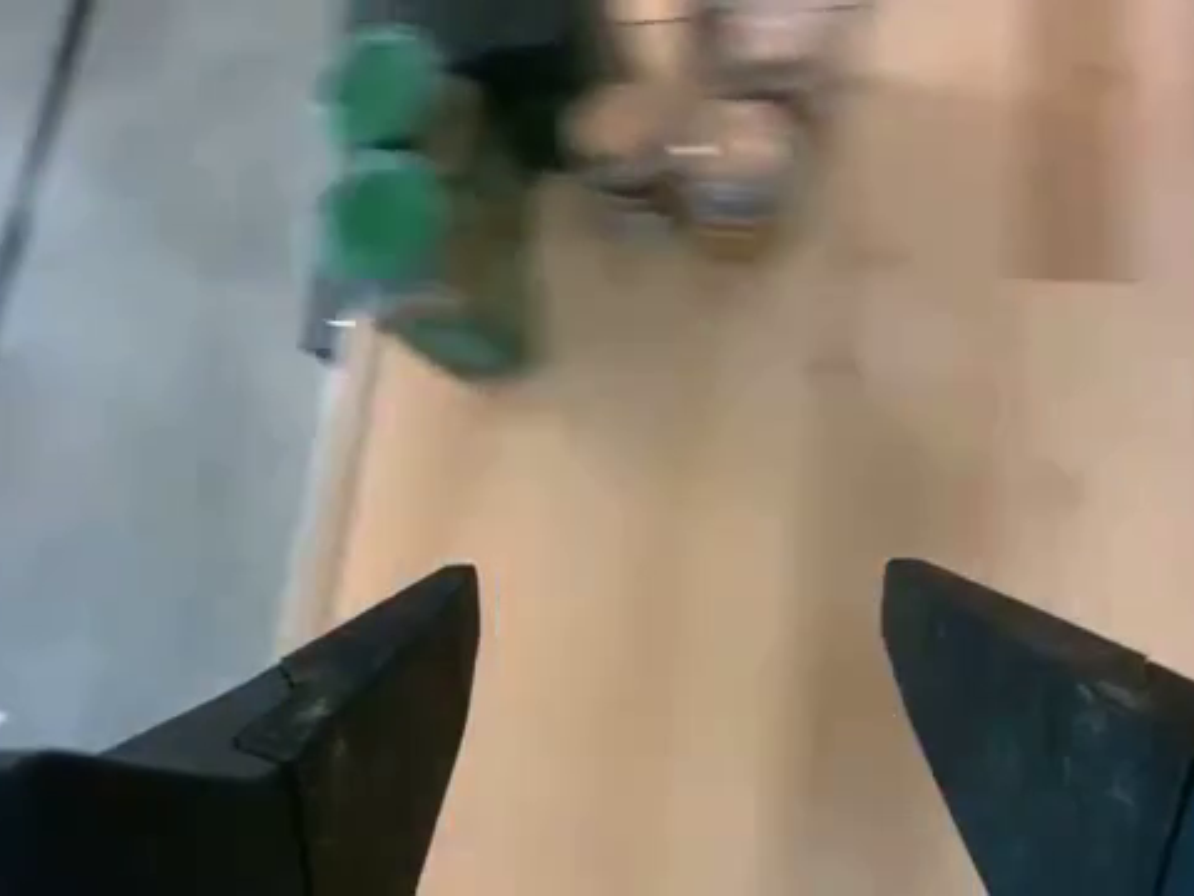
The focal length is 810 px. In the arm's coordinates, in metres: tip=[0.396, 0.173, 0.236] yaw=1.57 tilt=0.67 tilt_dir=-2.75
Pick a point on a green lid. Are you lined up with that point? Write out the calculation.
Green lid: pixel (381, 88)
Going straight down, the gripper lands at: (786, 643)
Offset right in the image ≈ -0.103 m
Offset up in the image ≈ 0.163 m
Image right, in the arm's axes = (cos(yaw), sin(yaw)) = (cos(1.57), sin(1.57)) = (0.001, 1.000)
Image up, in the arm's axes = (-sin(yaw), cos(yaw)) = (-1.000, 0.001)
Move = offset right * image right + offset up * image up = -0.103 * (0.001, 1.000) + 0.163 * (-1.000, 0.001) = (-0.163, -0.103) m
New position = tip + move = (0.396, 0.173) + (-0.163, -0.103) = (0.233, 0.070) m
Length of the move = sqrt((-0.163)^2 + (-0.103)^2) = 0.193 m
Lined up (within 0.02 m)? 0.193 >= 0.02, so no
